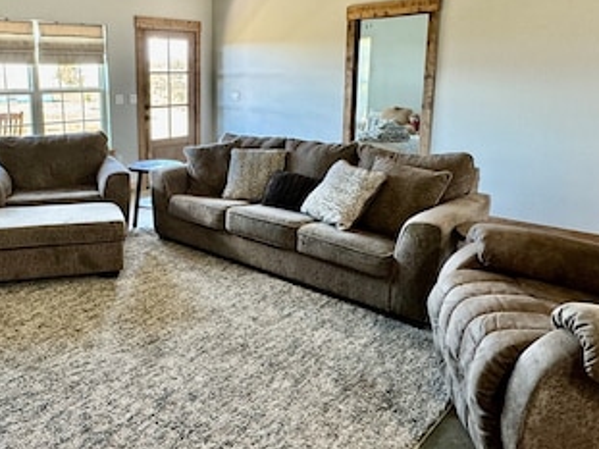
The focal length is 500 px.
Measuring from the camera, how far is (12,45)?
4.24 metres

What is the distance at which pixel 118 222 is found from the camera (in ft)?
10.4

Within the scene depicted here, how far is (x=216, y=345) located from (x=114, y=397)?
0.63 meters

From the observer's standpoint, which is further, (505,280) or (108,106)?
(108,106)

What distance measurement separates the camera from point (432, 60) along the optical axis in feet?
16.6

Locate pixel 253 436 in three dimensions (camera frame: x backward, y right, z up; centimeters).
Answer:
(-200, -20, -80)

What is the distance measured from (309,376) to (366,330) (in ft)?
1.99

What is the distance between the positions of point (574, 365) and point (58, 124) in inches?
191

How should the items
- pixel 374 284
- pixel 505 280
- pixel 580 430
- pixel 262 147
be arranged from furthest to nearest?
1. pixel 262 147
2. pixel 374 284
3. pixel 505 280
4. pixel 580 430

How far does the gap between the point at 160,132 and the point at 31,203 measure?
290cm

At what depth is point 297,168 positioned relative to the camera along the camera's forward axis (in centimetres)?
385

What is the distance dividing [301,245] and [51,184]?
7.43ft

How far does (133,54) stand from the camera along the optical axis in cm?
547

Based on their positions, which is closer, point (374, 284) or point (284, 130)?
point (374, 284)

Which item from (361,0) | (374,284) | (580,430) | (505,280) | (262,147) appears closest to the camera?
(580,430)

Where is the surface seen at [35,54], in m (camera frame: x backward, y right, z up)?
(-4.46, -2.68, 1.73)

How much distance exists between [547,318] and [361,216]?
1.42 meters

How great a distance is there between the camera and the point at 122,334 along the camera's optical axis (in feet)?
8.45

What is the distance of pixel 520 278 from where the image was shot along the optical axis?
2.51 metres

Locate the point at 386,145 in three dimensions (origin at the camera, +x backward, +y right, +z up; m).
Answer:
(-5.63, 0.84, 0.87)

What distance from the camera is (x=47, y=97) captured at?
15.4 feet

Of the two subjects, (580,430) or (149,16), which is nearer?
(580,430)

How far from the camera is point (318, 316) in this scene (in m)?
3.03
